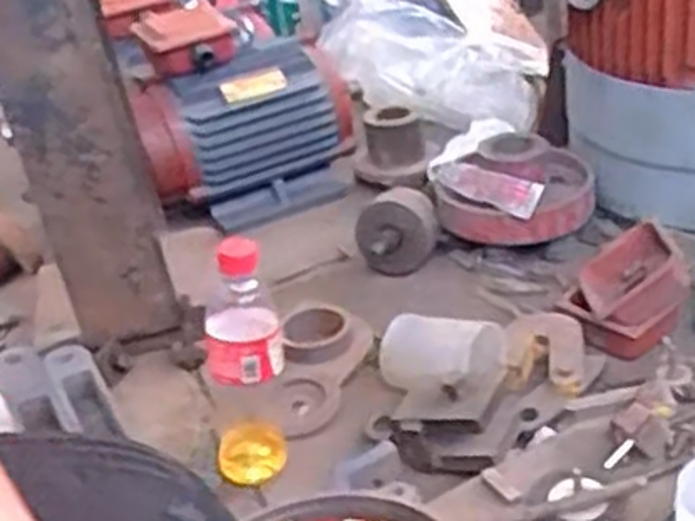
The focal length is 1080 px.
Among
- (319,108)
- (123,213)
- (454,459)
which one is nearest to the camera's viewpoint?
(454,459)

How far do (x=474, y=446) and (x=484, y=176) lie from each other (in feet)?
1.198

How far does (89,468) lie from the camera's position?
0.426m

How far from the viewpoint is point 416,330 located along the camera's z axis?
41.17 inches

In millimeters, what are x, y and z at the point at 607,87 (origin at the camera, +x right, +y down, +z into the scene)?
(288, -193, 1178)

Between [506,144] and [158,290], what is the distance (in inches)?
16.48

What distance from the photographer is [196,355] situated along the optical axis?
1125 mm

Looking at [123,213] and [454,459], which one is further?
[123,213]

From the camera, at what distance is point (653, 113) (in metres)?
1.155

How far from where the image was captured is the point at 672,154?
1.170 meters

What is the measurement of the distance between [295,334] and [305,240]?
23.5 centimetres

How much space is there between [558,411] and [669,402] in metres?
0.138

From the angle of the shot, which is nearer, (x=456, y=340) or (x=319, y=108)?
(x=456, y=340)

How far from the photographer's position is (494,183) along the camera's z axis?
1.168m

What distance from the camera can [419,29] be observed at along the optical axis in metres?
1.582

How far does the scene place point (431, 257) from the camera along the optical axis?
1.233 m

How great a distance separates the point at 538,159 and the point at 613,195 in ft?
0.340

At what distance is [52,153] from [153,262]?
14.3 centimetres

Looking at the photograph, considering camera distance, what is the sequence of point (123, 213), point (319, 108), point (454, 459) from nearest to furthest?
1. point (454, 459)
2. point (123, 213)
3. point (319, 108)

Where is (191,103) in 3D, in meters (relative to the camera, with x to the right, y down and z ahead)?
(-0.184, -0.190, 1.364)

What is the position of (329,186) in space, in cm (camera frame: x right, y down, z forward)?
(-2.1, -9.3, 139.9)

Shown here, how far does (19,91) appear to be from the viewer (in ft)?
3.395
